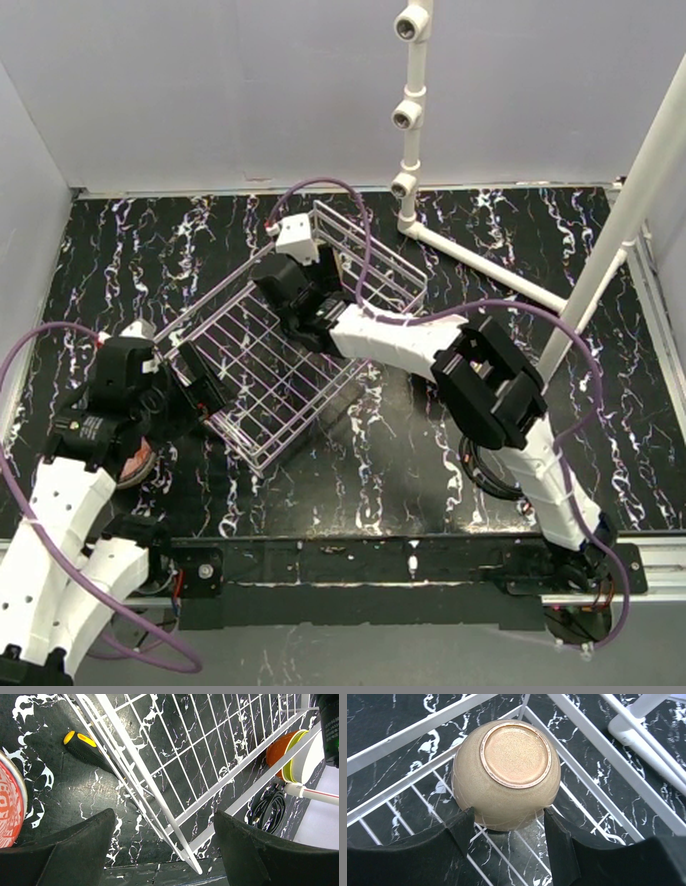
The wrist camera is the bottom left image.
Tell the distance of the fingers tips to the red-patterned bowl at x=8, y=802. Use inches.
5.4 inches.
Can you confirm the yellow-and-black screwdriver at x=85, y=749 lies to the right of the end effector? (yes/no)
No.
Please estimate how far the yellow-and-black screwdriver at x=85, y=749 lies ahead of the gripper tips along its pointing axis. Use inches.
3.1 inches.
